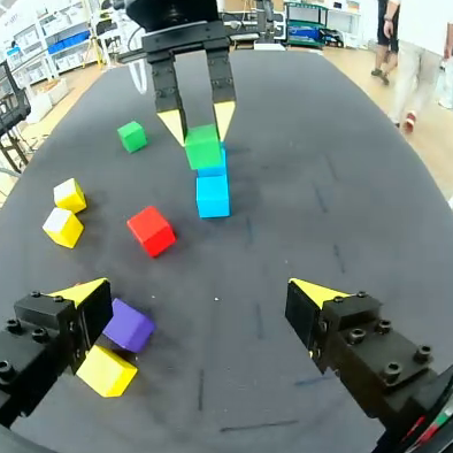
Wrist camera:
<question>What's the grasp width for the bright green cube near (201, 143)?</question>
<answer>0.030 m</answer>
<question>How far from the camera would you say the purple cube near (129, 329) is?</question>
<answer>0.150 m</answer>
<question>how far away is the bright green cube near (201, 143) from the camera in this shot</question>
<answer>0.211 m</answer>
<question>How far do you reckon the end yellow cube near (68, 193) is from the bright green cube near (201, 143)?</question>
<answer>0.168 m</answer>
